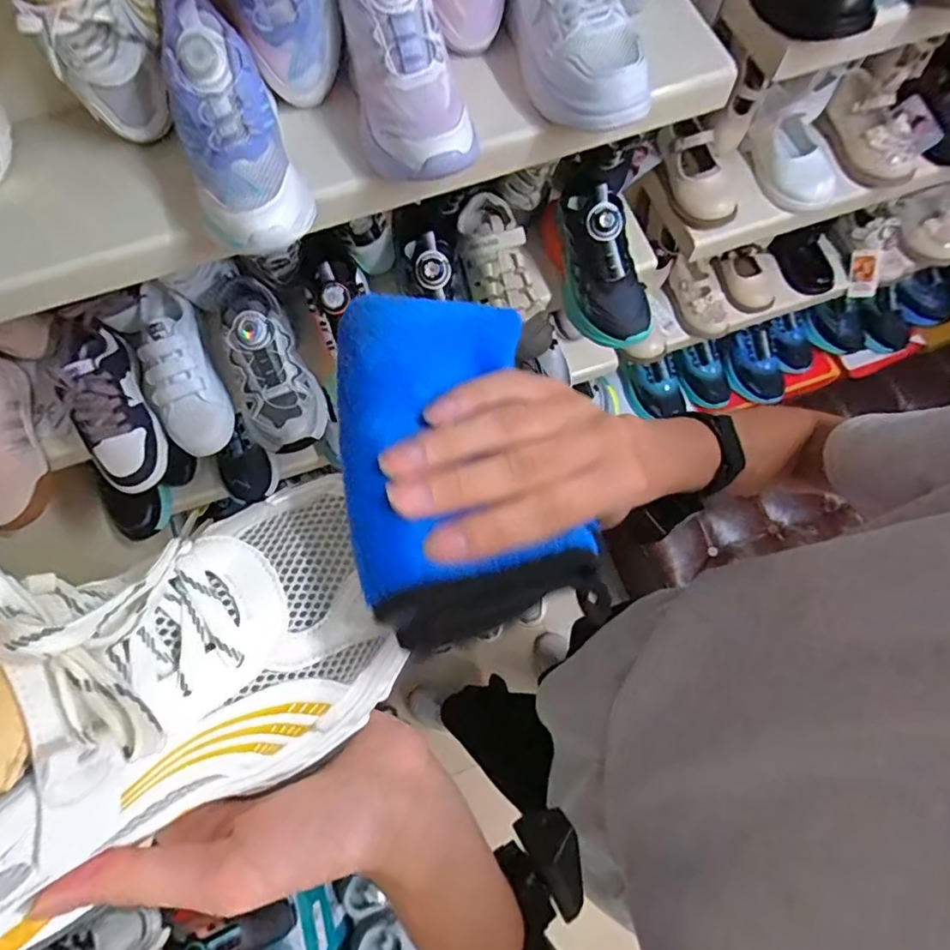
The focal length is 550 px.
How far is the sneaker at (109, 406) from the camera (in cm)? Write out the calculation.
Edges: (75, 320), (142, 491)
True size across the line of sight ~ 23.4 cm
Size in pixels = sqrt((142 - 75)**2 + (491 - 320)**2) = 184 px
Distance from the camera = focal length * true size / size in pixels = 550 * 23.4 / 184 = 69.9 cm
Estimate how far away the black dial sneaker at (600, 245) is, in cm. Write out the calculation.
Edges: (595, 149), (616, 349)
True size across the line of sight ~ 26.7 cm
Size in pixels = sqrt((616 - 595)**2 + (349 - 149)**2) = 201 px
Distance from the camera = focal length * true size / size in pixels = 550 * 26.7 / 201 = 73.1 cm
